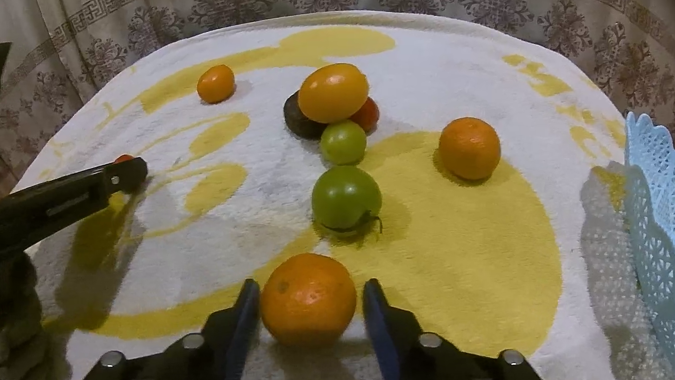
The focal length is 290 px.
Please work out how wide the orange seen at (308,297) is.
0.037 m
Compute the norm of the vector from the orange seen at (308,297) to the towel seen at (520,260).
0.112 m
